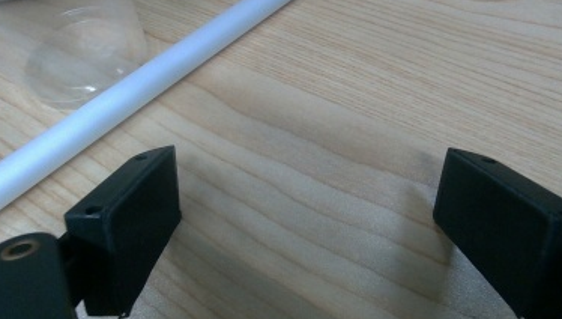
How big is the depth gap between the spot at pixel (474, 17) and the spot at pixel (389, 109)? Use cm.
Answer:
approx. 2.2 cm
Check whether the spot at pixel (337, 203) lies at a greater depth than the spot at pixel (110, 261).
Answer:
yes
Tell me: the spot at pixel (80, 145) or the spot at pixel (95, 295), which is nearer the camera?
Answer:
the spot at pixel (95, 295)
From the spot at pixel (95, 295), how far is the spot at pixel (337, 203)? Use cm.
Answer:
approx. 6.9 cm
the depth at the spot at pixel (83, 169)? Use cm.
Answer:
approx. 10.8 cm
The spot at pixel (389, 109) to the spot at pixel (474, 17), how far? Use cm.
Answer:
approx. 6.7 cm
